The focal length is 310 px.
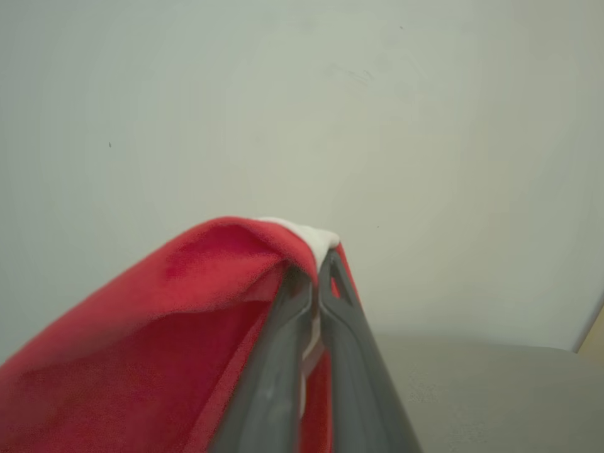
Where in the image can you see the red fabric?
[176, 333]

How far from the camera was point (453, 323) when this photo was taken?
794 mm

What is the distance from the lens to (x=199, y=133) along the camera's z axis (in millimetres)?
596

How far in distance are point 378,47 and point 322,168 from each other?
0.250 m

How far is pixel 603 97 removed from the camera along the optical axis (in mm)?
669

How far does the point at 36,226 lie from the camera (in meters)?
0.597

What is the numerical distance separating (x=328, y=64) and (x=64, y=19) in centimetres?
44.4

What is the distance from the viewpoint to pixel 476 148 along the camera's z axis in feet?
2.195

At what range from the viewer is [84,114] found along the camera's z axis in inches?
22.15

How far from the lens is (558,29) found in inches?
23.97

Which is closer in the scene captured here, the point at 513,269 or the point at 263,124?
the point at 263,124

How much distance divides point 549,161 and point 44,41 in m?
1.061

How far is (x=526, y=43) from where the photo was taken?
612 millimetres

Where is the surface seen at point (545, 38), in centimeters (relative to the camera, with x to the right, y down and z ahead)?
(52.0, -40.7, 61.2)

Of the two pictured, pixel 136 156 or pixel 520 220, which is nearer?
pixel 136 156

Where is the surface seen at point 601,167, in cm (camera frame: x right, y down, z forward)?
(79.5, -16.2, 72.6)

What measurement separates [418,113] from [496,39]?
219mm

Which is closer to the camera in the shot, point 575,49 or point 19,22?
point 19,22
